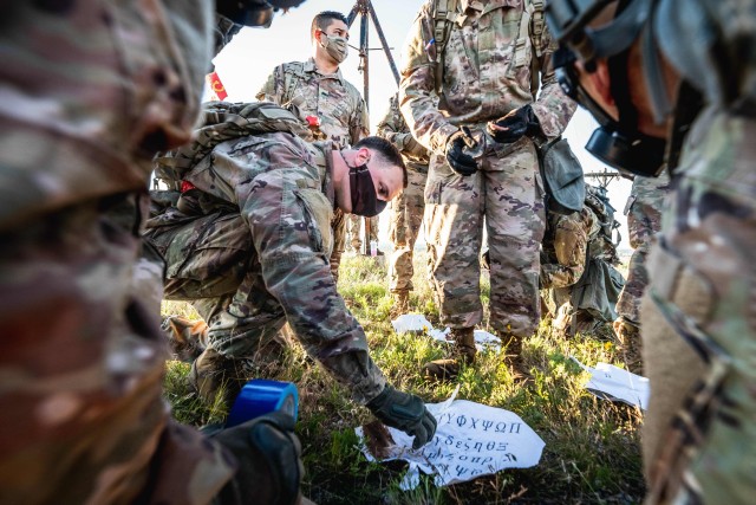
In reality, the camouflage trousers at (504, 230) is 43 cm wide.
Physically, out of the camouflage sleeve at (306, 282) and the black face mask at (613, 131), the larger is the camouflage sleeve.
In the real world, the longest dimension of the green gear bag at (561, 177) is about 28 cm.
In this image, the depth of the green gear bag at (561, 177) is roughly 204 cm.
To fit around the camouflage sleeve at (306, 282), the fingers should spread 15 cm.
